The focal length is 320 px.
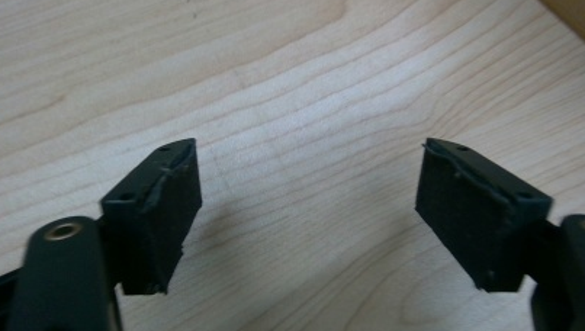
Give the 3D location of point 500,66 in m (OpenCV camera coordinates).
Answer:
(0.088, -0.042, 0.134)

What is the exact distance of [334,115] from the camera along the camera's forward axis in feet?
0.408

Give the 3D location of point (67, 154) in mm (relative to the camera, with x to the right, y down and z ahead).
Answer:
(-85, -4, 117)

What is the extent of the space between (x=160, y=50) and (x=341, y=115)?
8.4 cm

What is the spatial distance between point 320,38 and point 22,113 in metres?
0.126

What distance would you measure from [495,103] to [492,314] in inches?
3.12

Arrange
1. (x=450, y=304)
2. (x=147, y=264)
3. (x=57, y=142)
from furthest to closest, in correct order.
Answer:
(x=57, y=142) > (x=450, y=304) > (x=147, y=264)

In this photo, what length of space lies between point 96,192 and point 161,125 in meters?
0.033

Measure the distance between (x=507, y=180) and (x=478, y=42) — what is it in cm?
9.6

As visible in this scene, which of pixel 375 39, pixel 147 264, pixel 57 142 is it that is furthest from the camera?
pixel 375 39

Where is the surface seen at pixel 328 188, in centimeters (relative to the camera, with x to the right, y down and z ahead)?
(1.3, 0.8, 11.3)

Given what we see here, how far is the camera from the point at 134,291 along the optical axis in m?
0.070

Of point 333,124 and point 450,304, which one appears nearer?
point 450,304

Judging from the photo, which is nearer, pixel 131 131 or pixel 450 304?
pixel 450 304

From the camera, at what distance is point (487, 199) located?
6.9cm

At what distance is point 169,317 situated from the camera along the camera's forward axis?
0.317ft

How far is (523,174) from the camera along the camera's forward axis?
115mm

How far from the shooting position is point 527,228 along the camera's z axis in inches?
2.58

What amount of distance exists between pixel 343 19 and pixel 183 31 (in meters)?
0.072

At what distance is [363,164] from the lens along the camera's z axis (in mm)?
117

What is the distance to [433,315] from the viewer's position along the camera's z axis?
0.319 feet

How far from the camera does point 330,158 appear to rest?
4.62 inches
